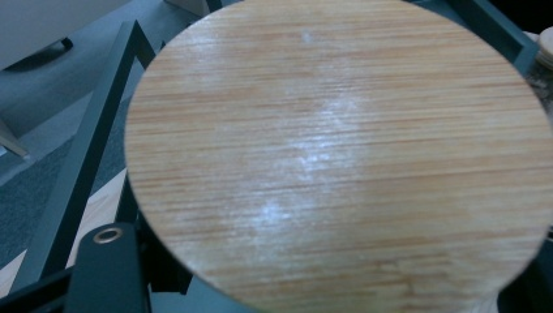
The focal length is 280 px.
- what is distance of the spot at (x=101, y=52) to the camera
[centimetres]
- ~173.9 centimetres
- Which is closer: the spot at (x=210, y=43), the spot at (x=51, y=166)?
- the spot at (x=210, y=43)
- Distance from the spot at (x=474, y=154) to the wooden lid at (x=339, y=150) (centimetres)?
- ~3.0 centimetres
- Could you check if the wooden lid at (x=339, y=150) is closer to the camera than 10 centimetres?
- yes
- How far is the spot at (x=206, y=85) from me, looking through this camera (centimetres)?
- ~7.1 centimetres
